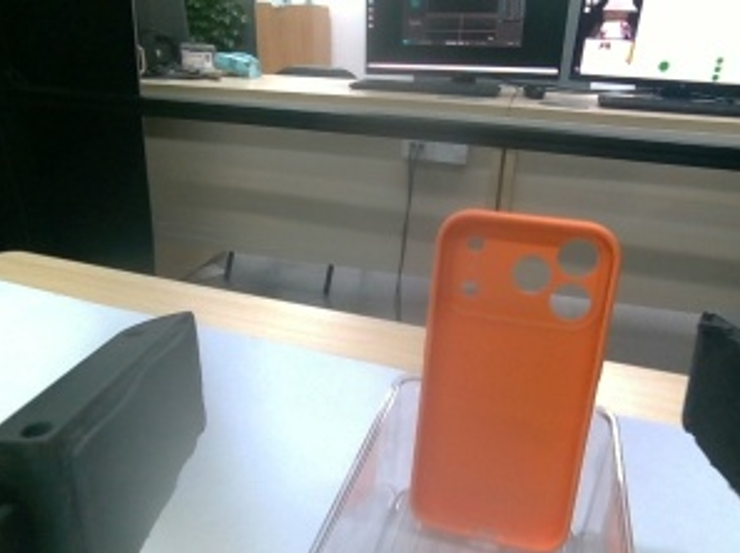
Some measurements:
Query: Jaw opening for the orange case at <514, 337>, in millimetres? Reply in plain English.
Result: Width-wise, the orange case at <514, 337> comes in at 76 millimetres.
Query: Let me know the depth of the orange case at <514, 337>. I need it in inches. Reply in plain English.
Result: The distance between the lens and the orange case at <514, 337> is 9.4 inches.
